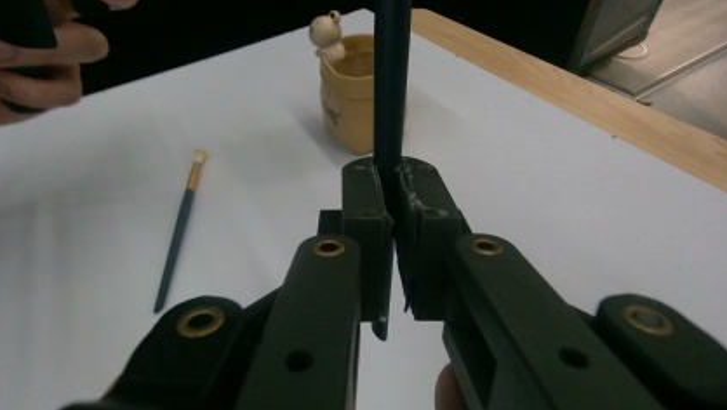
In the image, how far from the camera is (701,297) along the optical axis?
0.746 feet

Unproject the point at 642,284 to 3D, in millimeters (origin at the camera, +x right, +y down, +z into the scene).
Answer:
(177, 50, 237)

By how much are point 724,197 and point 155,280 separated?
41.8 cm

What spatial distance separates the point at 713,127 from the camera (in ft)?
4.575

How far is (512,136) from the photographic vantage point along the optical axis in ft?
1.125

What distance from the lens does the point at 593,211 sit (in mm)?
279

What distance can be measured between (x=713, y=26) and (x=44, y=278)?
9.087ft

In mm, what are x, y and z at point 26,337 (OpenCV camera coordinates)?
(-213, 84, 239)

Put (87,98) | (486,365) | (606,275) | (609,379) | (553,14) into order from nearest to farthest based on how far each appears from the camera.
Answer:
(609,379)
(486,365)
(606,275)
(87,98)
(553,14)

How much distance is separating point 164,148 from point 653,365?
15.59 inches

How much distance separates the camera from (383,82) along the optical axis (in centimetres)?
7.9

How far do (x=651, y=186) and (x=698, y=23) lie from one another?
7.989 feet

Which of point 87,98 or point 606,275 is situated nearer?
point 606,275

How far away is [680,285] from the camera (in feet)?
0.768

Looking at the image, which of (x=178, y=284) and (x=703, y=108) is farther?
(x=703, y=108)

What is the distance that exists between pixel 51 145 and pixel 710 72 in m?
2.292

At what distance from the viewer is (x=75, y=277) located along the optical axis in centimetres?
26.8

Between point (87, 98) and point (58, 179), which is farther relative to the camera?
point (87, 98)

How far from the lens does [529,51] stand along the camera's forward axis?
1.373m

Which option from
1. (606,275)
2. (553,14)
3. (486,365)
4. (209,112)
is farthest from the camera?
(553,14)

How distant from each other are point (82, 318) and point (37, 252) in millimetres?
84

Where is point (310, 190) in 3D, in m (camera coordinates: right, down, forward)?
(-0.044, -0.012, 0.313)

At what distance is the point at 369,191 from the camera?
0.270ft
